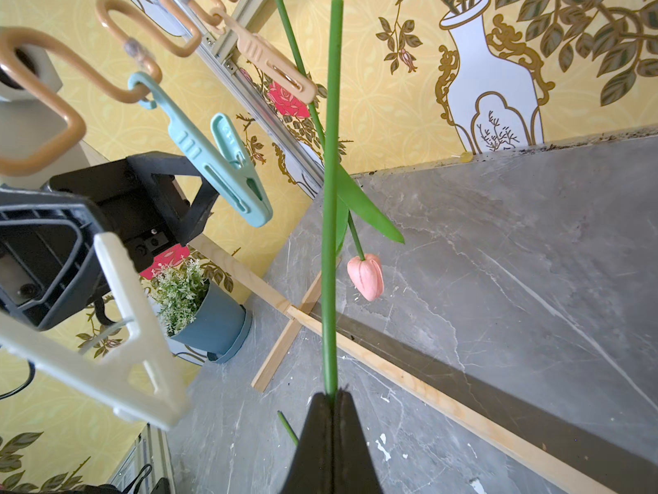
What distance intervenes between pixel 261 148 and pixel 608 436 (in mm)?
814

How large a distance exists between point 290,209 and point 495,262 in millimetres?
616

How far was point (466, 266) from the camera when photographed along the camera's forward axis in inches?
14.97

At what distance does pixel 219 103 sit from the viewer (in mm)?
721

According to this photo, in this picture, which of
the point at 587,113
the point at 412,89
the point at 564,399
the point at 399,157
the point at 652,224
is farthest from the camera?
the point at 399,157

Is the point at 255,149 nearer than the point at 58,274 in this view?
No

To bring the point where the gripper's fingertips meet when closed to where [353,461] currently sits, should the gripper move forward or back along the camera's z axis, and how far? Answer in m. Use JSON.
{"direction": "back", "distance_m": 0.030}

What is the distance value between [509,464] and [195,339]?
0.55m

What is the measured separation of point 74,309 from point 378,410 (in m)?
0.32

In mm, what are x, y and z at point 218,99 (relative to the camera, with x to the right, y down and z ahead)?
(-287, -356, 719)

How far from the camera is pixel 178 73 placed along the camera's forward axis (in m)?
0.66

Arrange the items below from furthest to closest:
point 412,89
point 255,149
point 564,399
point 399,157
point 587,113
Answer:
point 255,149
point 399,157
point 412,89
point 587,113
point 564,399

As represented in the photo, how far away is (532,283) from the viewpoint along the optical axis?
1.036 ft

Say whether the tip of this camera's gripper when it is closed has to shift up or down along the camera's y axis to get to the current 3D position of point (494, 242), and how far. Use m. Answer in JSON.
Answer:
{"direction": "up", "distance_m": 0.057}

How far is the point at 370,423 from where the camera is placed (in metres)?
0.34

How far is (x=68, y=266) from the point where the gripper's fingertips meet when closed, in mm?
137

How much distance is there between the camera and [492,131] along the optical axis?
1.566 feet

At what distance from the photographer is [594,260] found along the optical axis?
291mm

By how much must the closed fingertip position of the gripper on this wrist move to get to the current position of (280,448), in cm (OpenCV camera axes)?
(-6.9, 21.7, 30.1)

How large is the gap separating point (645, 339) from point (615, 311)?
0.093ft

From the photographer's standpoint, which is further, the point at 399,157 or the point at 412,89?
the point at 399,157

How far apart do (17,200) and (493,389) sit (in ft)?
1.23

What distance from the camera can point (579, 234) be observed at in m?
0.32

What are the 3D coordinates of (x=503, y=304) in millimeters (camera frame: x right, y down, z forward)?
(202, 61, 323)

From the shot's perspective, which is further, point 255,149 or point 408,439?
point 255,149

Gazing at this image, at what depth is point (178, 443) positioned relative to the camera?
55.7cm

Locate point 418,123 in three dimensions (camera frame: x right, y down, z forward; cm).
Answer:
(17.5, -22.4, 54.3)
